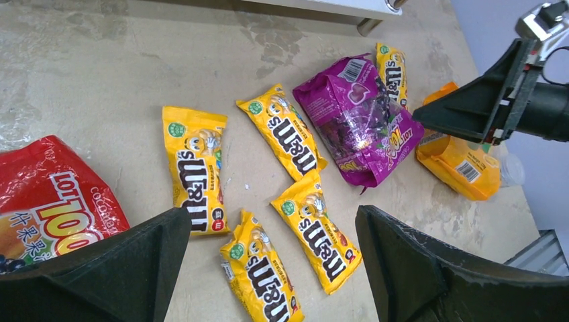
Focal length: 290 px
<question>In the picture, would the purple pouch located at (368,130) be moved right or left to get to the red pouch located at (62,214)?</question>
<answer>left</answer>
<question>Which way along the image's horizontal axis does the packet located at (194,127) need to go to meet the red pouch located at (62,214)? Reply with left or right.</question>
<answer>left</answer>
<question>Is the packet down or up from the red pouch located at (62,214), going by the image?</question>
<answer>up</answer>
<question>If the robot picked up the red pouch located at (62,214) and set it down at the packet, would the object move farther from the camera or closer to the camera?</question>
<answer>farther</answer>
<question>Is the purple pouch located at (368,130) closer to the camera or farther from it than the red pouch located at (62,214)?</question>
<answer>farther</answer>
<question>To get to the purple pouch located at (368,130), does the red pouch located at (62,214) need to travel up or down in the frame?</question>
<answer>up</answer>
